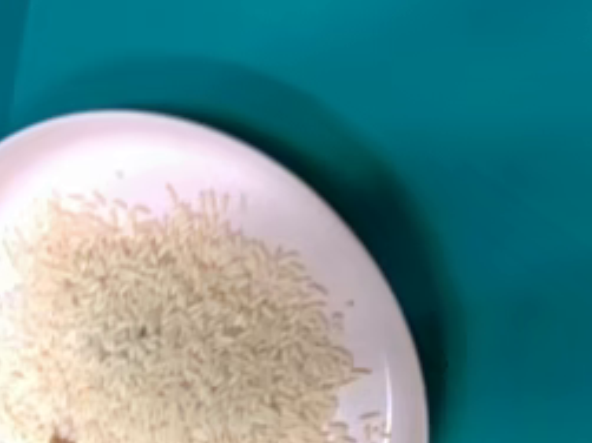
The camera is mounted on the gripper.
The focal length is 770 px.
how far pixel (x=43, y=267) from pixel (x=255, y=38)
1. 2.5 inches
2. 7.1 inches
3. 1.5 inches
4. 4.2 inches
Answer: 4. 4.2 inches
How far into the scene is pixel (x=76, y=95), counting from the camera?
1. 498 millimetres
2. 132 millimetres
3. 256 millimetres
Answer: 3. 256 millimetres
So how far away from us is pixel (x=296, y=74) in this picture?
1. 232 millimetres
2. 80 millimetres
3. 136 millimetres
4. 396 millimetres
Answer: 1. 232 millimetres
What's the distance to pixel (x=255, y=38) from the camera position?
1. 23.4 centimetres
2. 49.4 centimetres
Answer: 1. 23.4 centimetres
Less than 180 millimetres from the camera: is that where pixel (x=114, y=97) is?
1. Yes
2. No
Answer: 2. No
